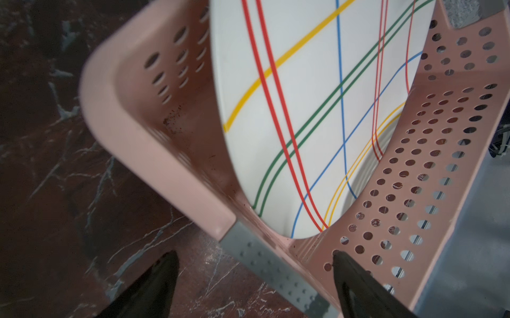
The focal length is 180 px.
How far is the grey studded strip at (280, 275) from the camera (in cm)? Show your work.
Physical span ≈ 1.1 cm
Opposite edges: (271, 286), (289, 266)
Span in pixels = √((289 - 271)² + (286 - 266)²) = 27 px
Depth = focal length · physical span / span in pixels = 180 · 1.1 / 27 = 7.3 cm
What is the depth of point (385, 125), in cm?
17.3
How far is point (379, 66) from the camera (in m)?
0.134
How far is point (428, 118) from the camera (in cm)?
20.2
